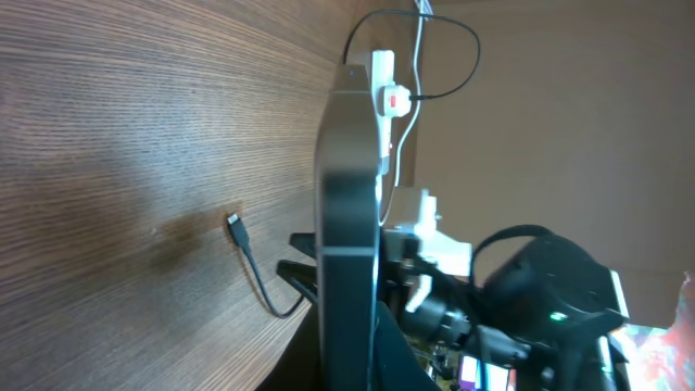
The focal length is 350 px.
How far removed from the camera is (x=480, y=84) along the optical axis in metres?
0.886

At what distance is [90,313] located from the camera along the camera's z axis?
0.188 m

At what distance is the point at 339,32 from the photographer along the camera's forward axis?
1.440 feet

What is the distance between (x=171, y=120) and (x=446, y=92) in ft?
2.647

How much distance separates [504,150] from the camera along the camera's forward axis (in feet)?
2.907

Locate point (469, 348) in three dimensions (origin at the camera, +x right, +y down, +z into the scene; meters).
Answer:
(0.092, 0.115, 0.266)

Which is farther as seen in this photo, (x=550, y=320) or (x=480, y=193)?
(x=480, y=193)

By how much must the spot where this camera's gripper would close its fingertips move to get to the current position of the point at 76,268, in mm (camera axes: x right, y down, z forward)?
(-139, 4, 84)

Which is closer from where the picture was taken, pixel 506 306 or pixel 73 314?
pixel 73 314

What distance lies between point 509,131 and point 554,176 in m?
0.151

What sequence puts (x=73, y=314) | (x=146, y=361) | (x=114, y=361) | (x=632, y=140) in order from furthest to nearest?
(x=632, y=140) > (x=146, y=361) > (x=114, y=361) > (x=73, y=314)

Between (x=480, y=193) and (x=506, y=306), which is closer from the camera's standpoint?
(x=506, y=306)

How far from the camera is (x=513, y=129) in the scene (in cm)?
87.1

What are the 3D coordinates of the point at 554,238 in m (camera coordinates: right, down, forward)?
(0.142, 0.029, 0.241)

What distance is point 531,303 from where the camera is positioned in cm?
22.4

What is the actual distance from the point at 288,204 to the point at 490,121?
2.291 feet

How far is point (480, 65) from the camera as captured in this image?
34.62 inches

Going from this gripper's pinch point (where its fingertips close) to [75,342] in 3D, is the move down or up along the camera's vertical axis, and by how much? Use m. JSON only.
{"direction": "down", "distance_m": 0.043}

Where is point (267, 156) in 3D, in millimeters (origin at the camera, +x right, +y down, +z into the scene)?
(-74, -36, 325)

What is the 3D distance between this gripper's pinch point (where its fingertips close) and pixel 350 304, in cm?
4.1

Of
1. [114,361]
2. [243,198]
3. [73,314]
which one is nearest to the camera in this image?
[73,314]

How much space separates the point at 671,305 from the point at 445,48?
0.821 m

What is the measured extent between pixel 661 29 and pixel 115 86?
100.9 centimetres

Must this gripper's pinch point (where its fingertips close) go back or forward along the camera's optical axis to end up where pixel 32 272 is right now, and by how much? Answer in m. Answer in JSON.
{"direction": "forward", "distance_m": 0.066}

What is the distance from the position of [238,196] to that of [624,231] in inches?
36.01

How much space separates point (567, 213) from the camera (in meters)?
0.854

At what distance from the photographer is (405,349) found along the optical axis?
0.218ft
